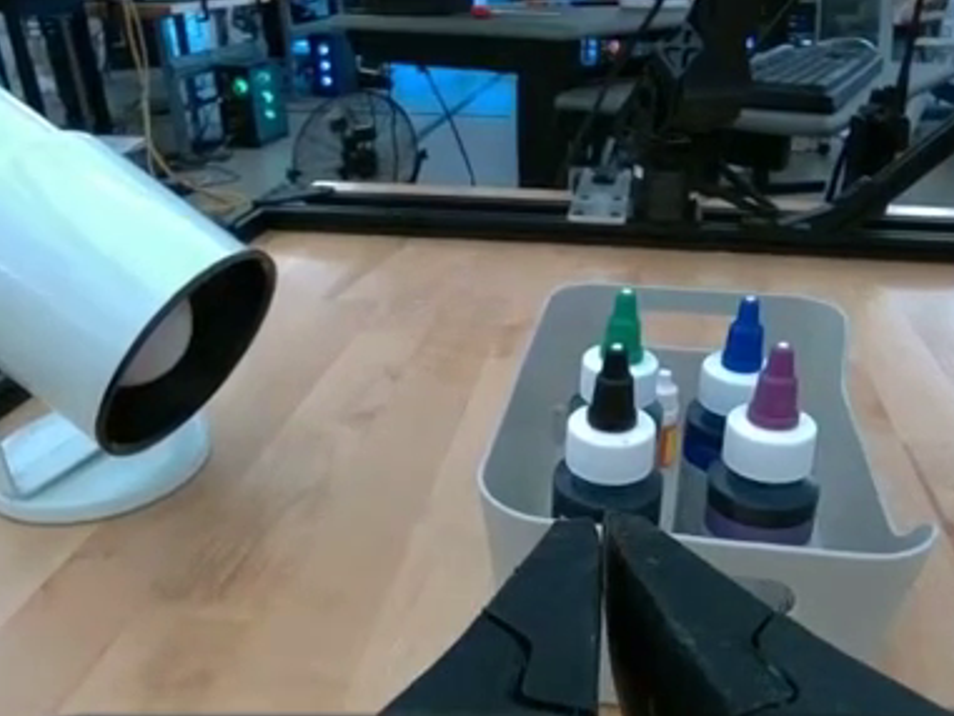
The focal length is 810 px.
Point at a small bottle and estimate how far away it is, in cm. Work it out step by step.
Pixel: (764, 494)
Opposite edges: (725, 438), (815, 447)
Apparent size = √((815 - 725)² + (447 - 438)²) = 90 px
Physical size ≈ 2.7 cm
Distance = focal length × physical size / apparent size = 810 × 2.7 / 90 = 24.3 cm
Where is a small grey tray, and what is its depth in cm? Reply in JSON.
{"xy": [847, 574], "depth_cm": 23.4}
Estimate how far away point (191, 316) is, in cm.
37.3
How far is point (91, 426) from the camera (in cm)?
32.4
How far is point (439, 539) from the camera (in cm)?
36.1
